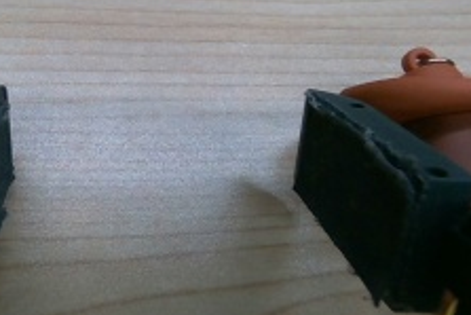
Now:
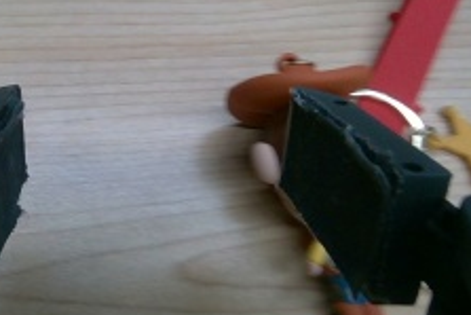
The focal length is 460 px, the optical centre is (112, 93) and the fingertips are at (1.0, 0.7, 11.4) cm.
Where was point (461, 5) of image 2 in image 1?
out of view
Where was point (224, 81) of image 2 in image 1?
[319, 75]
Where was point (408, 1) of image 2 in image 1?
out of view
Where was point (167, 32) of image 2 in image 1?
[248, 11]
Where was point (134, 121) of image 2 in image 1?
[209, 121]
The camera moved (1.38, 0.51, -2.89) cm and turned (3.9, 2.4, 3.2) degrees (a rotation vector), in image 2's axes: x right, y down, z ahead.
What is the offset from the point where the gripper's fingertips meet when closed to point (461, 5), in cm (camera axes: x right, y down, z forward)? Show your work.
Same point in image 1: out of view, so can't triangulate
Depth ≈ 19.9 cm
Right of the camera ≈ 15.3 cm
Down from the camera ≈ -3.9 cm
Offset = (right, down, depth) - fingertips = (15.3, -3.9, 19.9) - (1.0, 0.7, 11.4) = (14.3, -4.6, 8.5) cm
Between the fingers? no
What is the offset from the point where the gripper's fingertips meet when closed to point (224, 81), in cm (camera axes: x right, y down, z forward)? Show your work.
Same point in image 1: (319, 75)
Lens distortion: small
Without the rotation = (319, 75) rotated by (-3.9, -2.4, -3.2) degrees = (296, 96)
Disparity in x = 296 - 224 = 72 px
Pixels from centre = 296 - 112 = 184 px
Depth = (focal length · move right - pixels from centre · move ahead) / disparity = (460 · 1.38 - 184 · (-2.89)) / 72 = (634.8 - (-531.76)) / 72 = 1166.56 / 72 = 16.2 cm
Right of the camera = (x - centre x) · depth / focal length = (224 - 112) · 16.2 / 460 = 3.9 cm
Down from the camera = (y - centre y) · depth / focal length = (81 - 93) · 16.2 / 460 = -0.4 cm
Offset = (right, down, depth) - fingertips = (3.9, -0.4, 16.2) - (1.0, 0.7, 11.4) = (2.9, -1.1, 4.8) cm
Between the fingers? no
